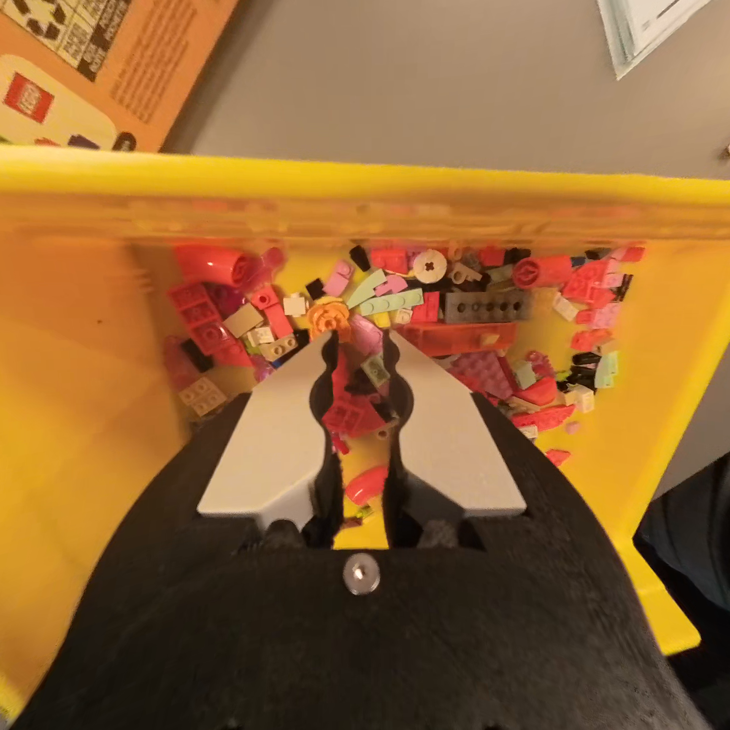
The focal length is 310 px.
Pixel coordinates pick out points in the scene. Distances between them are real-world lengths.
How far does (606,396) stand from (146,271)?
0.27 meters

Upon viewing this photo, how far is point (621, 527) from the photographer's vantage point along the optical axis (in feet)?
0.68

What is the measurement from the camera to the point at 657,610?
0.577 ft

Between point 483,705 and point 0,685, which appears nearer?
point 483,705

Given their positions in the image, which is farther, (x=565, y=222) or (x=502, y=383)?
(x=502, y=383)

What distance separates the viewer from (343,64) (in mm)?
123

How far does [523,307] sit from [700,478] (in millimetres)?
339

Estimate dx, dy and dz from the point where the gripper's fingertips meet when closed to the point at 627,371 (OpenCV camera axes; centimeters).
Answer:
(16.3, 1.9, 3.9)

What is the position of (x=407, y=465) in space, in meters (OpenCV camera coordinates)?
(0.010, 0.024, 0.072)

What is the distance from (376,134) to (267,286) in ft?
0.27

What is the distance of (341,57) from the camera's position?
122 mm

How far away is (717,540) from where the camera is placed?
0.31 meters

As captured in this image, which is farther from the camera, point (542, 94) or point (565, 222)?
point (542, 94)

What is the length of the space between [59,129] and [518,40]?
0.572ft

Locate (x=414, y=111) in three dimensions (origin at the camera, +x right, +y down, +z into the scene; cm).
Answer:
(2.2, -11.1, 13.4)

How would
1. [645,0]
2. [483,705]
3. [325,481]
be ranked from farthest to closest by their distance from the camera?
[645,0], [325,481], [483,705]

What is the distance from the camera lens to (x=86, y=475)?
100mm

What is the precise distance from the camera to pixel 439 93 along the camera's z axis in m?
0.13

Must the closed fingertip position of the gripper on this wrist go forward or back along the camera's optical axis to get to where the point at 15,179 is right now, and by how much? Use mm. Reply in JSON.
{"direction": "back", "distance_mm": 110}

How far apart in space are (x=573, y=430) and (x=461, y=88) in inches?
8.66

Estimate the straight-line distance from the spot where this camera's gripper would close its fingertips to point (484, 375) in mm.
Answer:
81

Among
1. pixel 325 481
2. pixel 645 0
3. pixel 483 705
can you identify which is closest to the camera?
pixel 483 705

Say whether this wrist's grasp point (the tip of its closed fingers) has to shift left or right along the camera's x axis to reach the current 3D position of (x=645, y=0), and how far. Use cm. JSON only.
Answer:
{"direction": "right", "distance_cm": 12.1}

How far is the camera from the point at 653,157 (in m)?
0.16

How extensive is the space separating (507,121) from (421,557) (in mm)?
181

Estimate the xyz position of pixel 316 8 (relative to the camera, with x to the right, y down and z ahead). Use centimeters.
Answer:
(-1.8, -13.4, 11.5)

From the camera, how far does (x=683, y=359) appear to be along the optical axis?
16.5 centimetres
